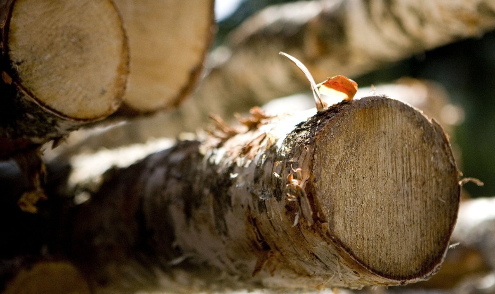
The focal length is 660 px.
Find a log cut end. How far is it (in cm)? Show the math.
Pixel: (387, 188)
Endpoints: (359, 100), (413, 279)
Size in the image = √((413 − 359)² + (279 − 100)²) = 187 px
Real size ≈ 12.1 cm
Depth = focal length × real size ÷ size in the image = 660 × 12.1 ÷ 187 = 42.7 cm
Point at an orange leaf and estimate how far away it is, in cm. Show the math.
Pixel: (339, 86)
Endpoints: (317, 84), (357, 88)
Size in the image = √((357 − 317)² + (88 − 84)²) = 40 px
Real size ≈ 2.6 cm
Depth = focal length × real size ÷ size in the image = 660 × 2.6 ÷ 40 = 42.9 cm
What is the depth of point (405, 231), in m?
0.431
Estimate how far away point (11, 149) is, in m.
0.514
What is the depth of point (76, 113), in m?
0.485
